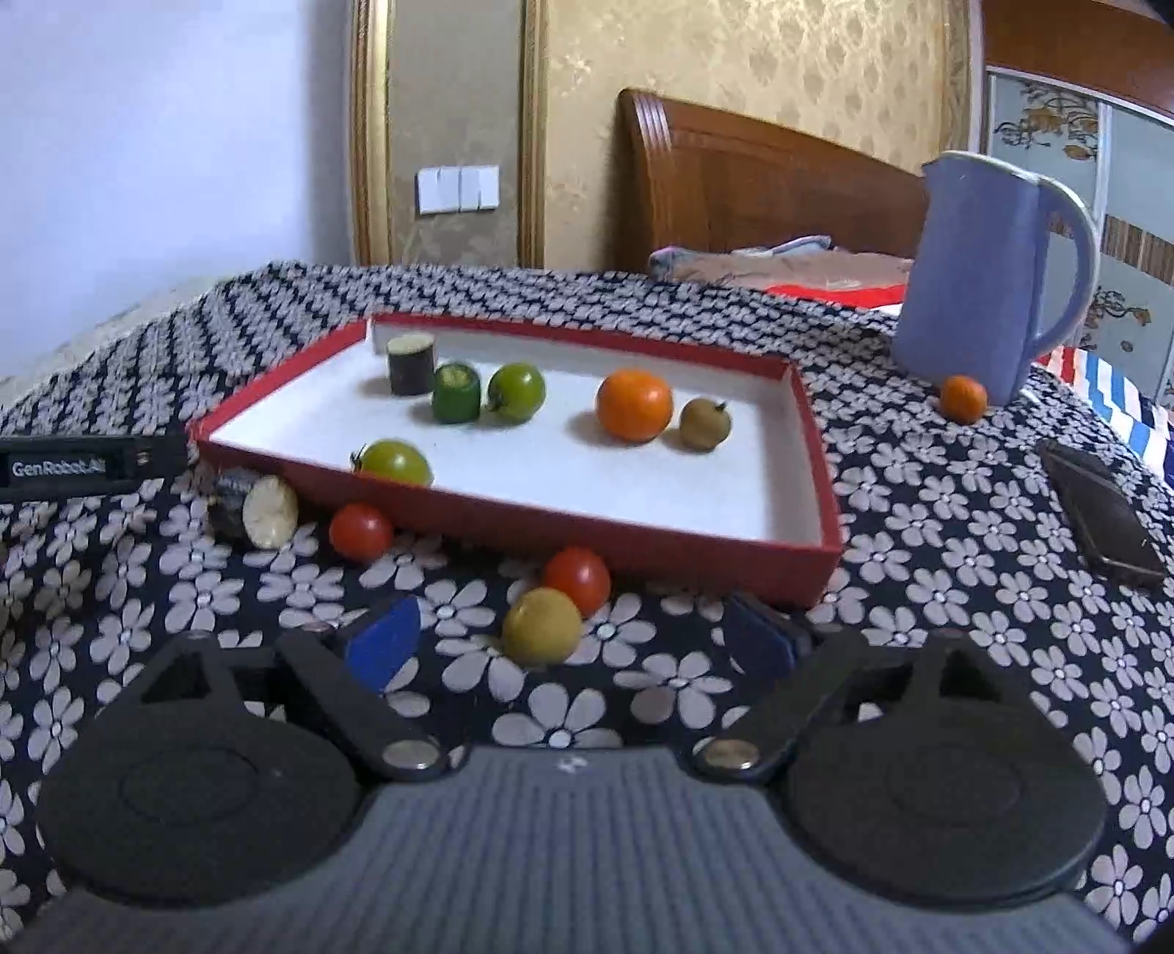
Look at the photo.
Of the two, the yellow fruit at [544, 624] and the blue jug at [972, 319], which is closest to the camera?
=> the yellow fruit
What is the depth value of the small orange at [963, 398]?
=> 356 millimeters
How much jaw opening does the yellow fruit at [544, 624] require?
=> 26 millimeters
